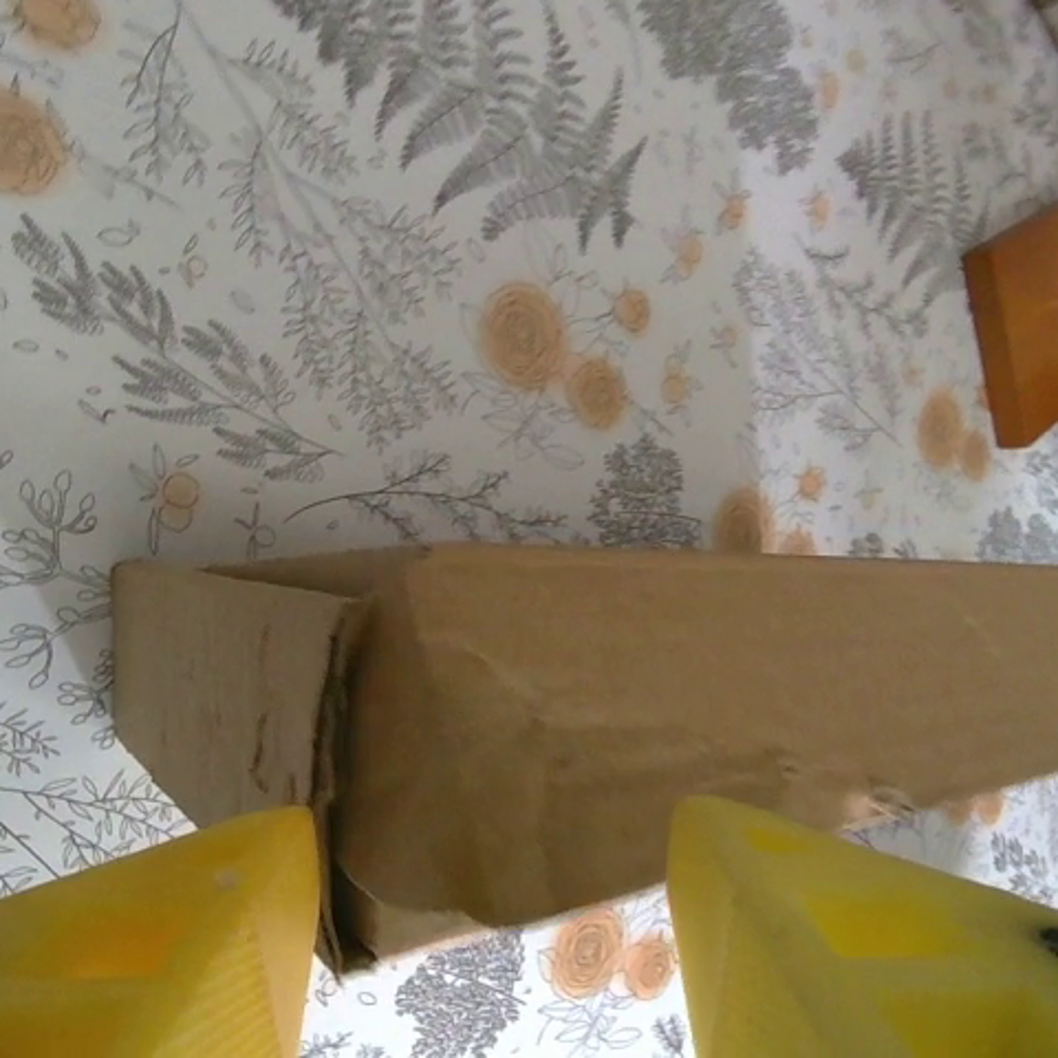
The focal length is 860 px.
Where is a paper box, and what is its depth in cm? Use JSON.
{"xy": [494, 717], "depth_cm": 11.8}
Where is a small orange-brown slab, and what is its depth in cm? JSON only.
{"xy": [1052, 351], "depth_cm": 51.5}
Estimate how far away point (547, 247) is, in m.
0.33
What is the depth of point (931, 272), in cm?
47.1
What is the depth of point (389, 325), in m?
0.29
